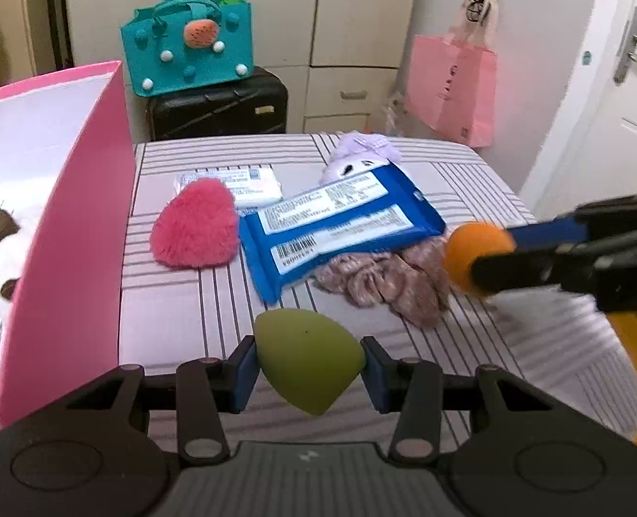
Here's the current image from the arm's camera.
Tell me how far into the scene the surface at (403,8) sits, measured from the camera. Give it in cm. -> 93.0
Measure how far the surface at (403,8) and the surface at (133,159) are from each other. Give it in cm. -> 106.0
does the camera sit more than 50 cm from the surface at (133,159)
Return a boolean. -> False
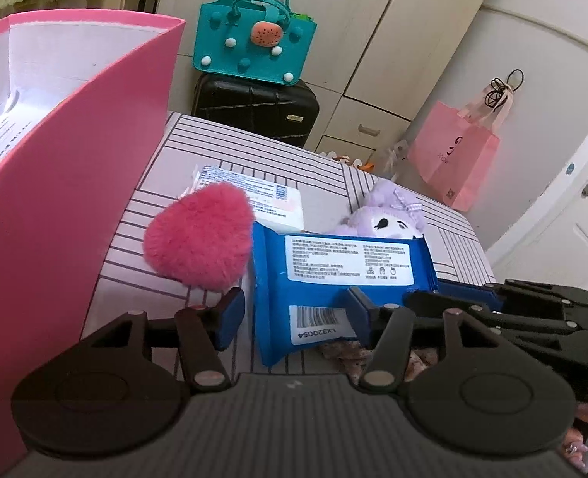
Tell me how far into the scene the surface at (385,246) sits, measured from the camera. Give it in cm. -> 17.9
Measure how far the surface at (319,142) and the surface at (385,246) are from each other. Give it in cm. -> 98.4
does the camera sit more than 8 cm from the surface at (384,313)
Return a boolean. -> True
